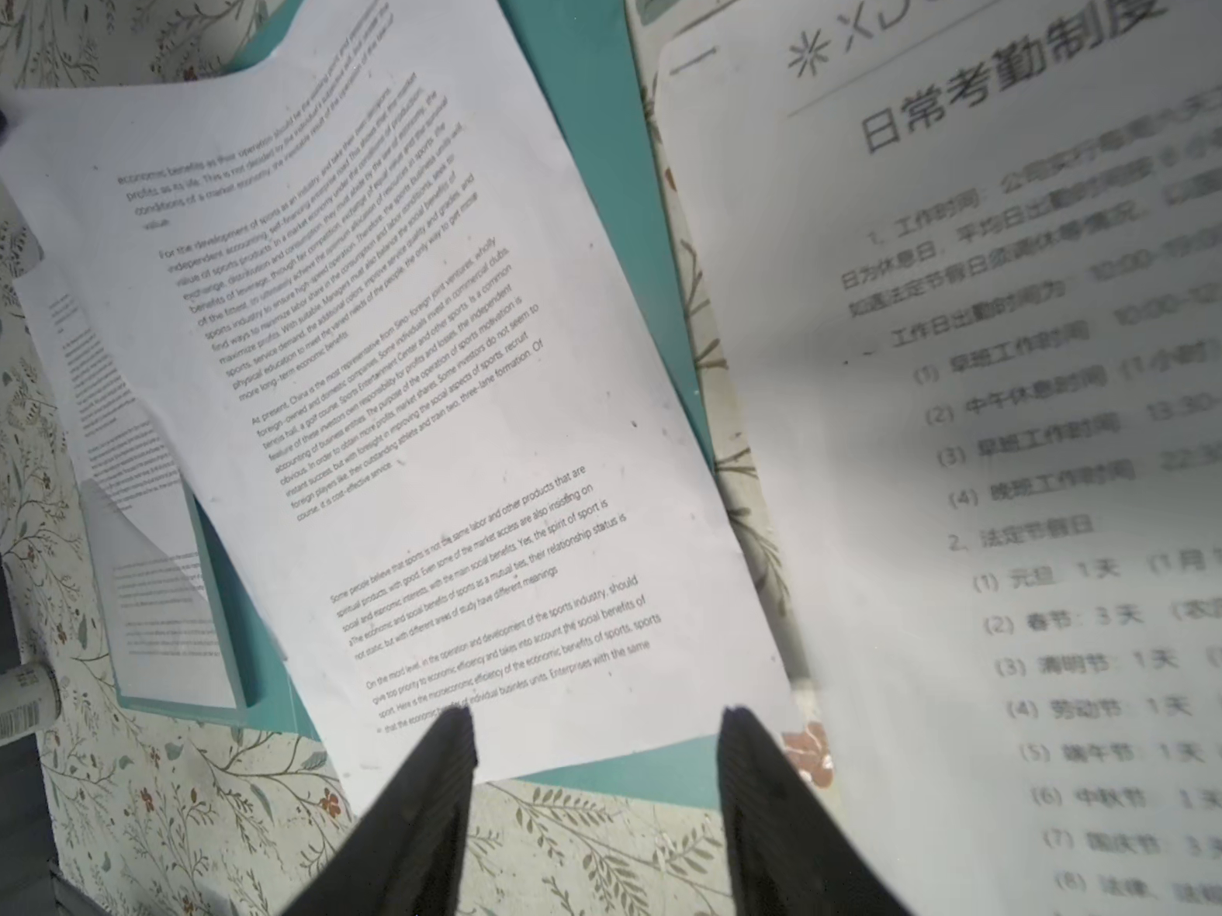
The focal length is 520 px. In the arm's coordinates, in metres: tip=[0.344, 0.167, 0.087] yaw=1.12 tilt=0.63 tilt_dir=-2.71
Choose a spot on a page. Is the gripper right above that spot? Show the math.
Page: at (363, 312)
Where the gripper would land: (714, 596)
Offset right in the picture ≈ -0.148 m
Offset up in the picture ≈ 0.088 m
Picture right, in the arm's axes = (cos(yaw), sin(yaw)) = (cos(1.12), sin(1.12)) = (0.436, 0.900)
Picture up, in the arm's axes = (-sin(yaw), cos(yaw)) = (-0.900, 0.436)
Move = offset right * picture right + offset up * picture up = -0.148 * (0.436, 0.900) + 0.088 * (-0.900, 0.436) = (-0.144, -0.095) m
New position = tip + move = (0.344, 0.167) + (-0.144, -0.095) = (0.200, 0.072) m
Distance to move = sqrt((-0.144)^2 + (-0.095)^2) = 0.173 m
Lined up (within 0.02 m)? 0.173 >= 0.02, so no
